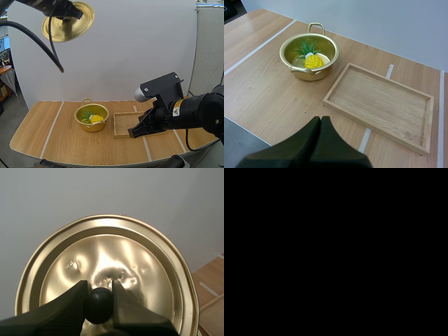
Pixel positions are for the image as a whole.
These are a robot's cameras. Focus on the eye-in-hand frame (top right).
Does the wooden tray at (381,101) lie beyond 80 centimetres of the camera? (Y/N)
N
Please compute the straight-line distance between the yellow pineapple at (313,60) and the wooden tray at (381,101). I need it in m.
0.217
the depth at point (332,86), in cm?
36.9
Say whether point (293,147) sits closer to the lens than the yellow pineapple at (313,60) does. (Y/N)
Y
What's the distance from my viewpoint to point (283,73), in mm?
416
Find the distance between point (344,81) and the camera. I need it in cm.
40.0
